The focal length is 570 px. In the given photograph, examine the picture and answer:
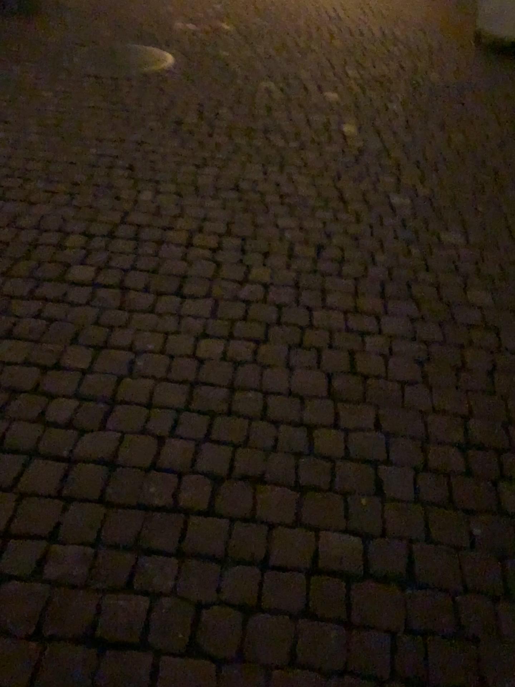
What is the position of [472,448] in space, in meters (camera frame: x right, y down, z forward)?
(0.63, 0.33, 1.67)

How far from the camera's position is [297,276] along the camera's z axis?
6.96ft

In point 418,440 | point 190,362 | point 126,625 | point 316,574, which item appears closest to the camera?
point 126,625

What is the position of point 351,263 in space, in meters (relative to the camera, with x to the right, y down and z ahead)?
(0.37, -0.28, 2.21)

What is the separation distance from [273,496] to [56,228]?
1510 mm

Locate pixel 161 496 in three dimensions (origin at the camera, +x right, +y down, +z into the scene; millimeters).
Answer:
(-239, 401, 1434)

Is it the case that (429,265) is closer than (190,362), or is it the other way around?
(190,362)

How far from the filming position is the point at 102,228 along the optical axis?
2330mm

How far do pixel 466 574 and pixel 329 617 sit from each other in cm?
33

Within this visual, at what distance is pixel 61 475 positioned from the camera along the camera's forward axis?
1457 mm

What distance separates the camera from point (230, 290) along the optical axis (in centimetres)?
205

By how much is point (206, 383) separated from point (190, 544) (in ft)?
1.70

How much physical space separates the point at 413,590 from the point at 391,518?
0.19 meters

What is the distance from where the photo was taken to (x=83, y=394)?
167cm

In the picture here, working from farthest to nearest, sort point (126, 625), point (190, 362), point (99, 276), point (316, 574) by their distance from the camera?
point (99, 276) → point (190, 362) → point (316, 574) → point (126, 625)

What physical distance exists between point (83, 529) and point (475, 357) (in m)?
1.33

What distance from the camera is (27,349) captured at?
181 cm

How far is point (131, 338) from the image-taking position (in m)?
1.85

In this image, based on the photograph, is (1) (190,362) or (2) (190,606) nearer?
(2) (190,606)

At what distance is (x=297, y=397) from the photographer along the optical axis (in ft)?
5.59

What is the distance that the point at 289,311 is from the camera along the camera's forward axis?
1.96m

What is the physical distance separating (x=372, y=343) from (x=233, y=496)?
708mm

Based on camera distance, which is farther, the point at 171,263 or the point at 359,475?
the point at 171,263
